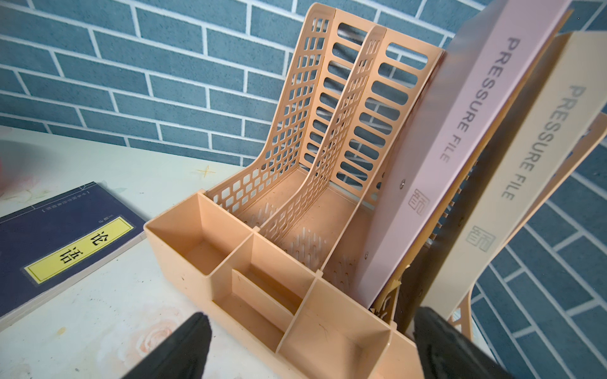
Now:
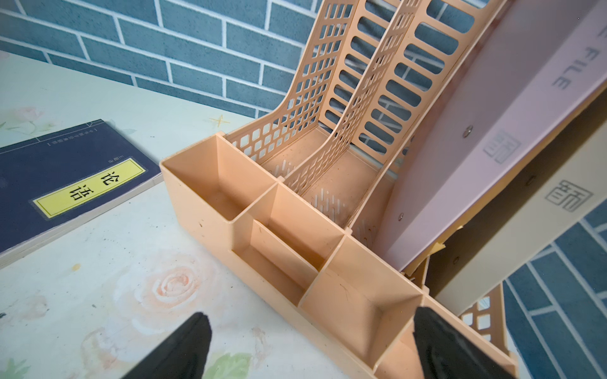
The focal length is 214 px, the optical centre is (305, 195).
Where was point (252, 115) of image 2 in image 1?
[237, 162]
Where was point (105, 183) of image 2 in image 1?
[95, 243]
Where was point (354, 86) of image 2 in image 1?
[324, 134]
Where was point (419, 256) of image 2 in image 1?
[381, 293]
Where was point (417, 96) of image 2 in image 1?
[381, 139]
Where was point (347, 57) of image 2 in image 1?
[318, 109]
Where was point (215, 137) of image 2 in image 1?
[196, 195]
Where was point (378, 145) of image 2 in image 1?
[354, 181]
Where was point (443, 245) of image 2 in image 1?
[399, 282]
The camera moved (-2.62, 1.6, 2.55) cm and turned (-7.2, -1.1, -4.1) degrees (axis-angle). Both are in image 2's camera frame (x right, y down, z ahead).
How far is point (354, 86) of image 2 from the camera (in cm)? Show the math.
Same point in image 1: (324, 134)
Lens distortion: small, but non-square pixels can throw off triangulation
Depth by eye ≈ 40.0 cm
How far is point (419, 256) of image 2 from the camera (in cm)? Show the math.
Same point in image 1: (381, 293)
Lens distortion: small, but non-square pixels can throw off triangulation
Depth by eye ≈ 17.4 cm
